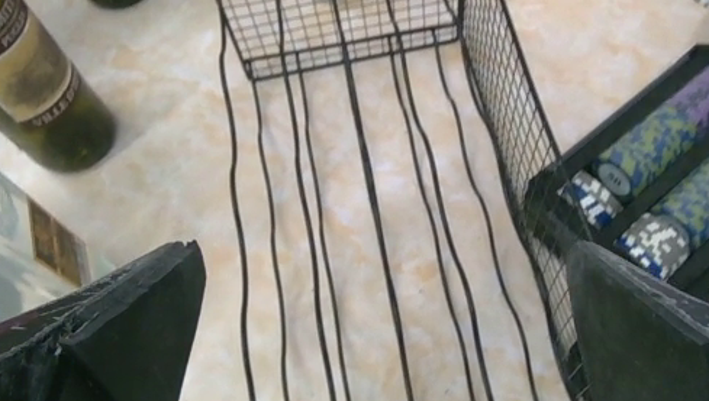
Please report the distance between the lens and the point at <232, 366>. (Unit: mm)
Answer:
Roughly 457 mm from the viewpoint.
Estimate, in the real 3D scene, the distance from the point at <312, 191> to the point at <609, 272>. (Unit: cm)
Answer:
Just about 40.2 cm.
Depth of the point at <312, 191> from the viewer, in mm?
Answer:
I'd say 512 mm.
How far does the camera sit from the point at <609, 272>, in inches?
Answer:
About 4.7 in.
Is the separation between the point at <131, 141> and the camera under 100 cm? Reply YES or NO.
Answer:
YES
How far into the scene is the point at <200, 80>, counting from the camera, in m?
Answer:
The point at <200, 80> sits about 0.576 m away.
